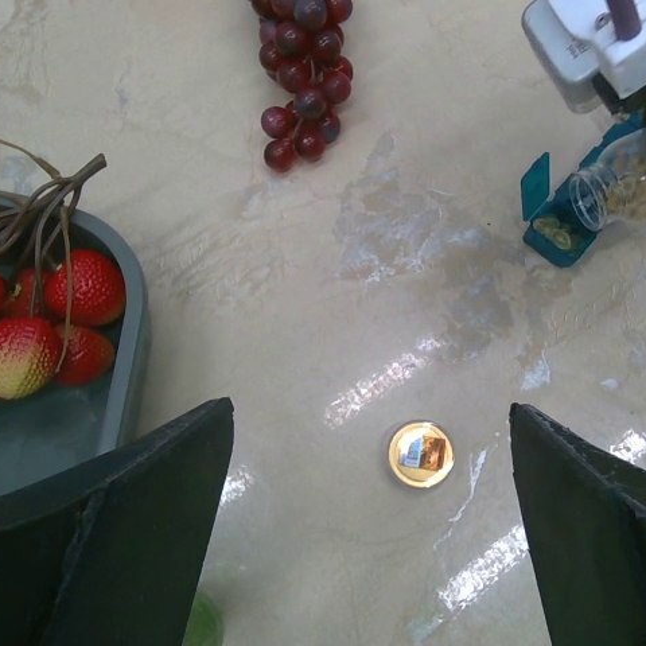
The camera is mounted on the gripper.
1. need width of the small gold cap near (421, 450)
Tell me briefly.
Maybe 3.6 cm.
2. Quick one: depth of the small gold cap near (421, 450)? Answer in a sentence.
It's 29.8 cm away.
